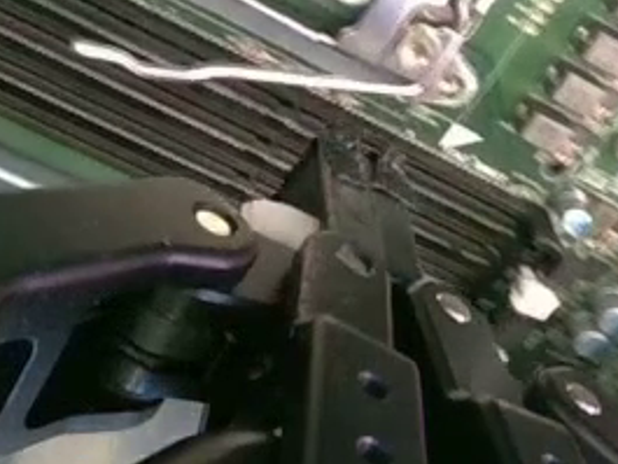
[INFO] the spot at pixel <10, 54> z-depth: 19.2 cm.
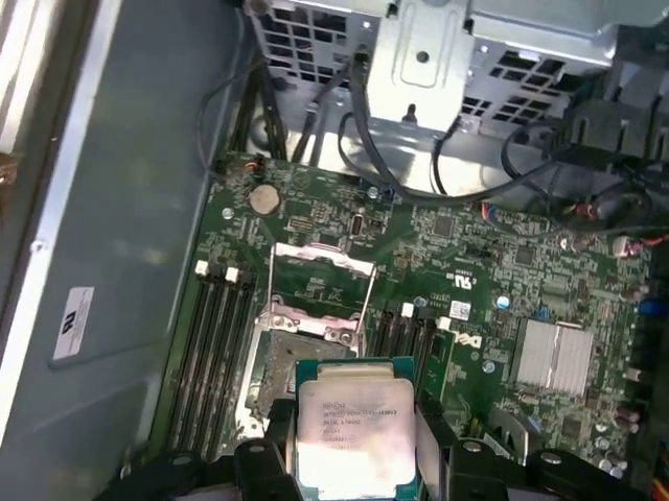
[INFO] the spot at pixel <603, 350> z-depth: 27.3 cm.
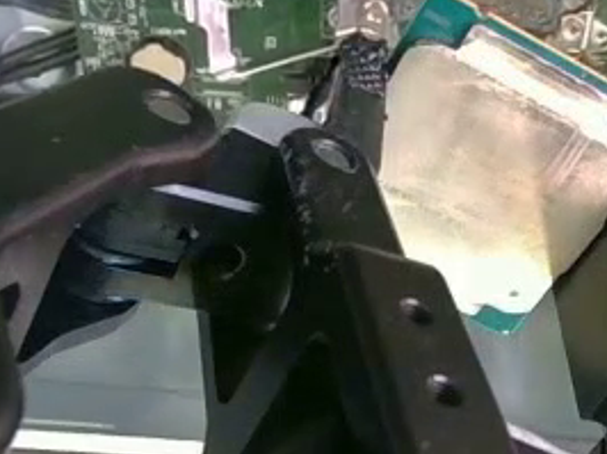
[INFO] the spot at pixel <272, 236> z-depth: 11.0 cm.
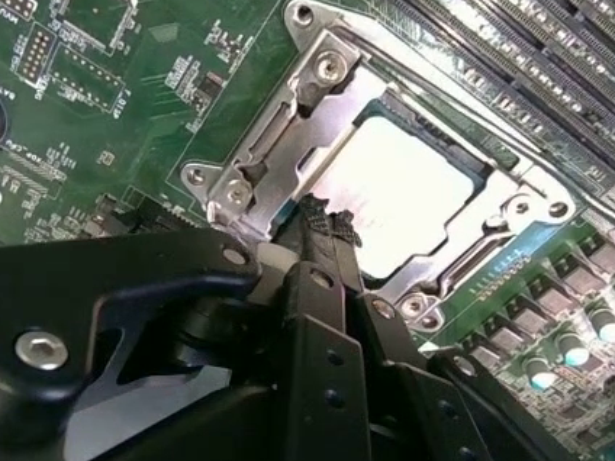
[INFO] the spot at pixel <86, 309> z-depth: 7.8 cm.
